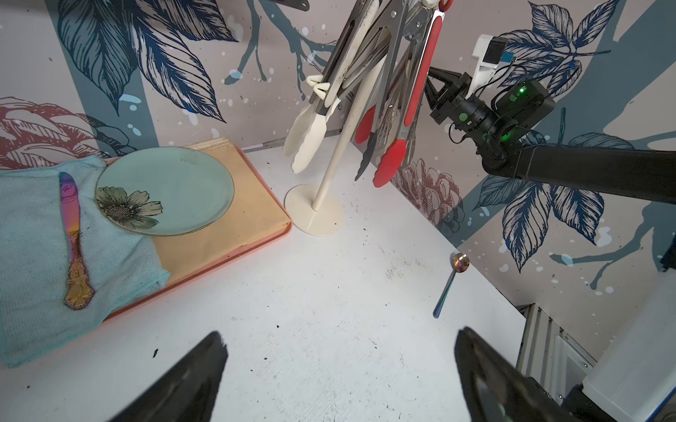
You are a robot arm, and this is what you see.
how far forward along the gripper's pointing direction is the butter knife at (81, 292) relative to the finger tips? Around 154 millimetres
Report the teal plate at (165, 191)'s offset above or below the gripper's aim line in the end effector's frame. Down by 79 millimetres
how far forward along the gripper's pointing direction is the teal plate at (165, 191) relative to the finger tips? Around 324 millimetres
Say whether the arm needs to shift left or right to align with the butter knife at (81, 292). Left
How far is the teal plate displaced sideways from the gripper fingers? Left by 302 millimetres
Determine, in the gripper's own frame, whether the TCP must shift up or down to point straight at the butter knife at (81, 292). Down
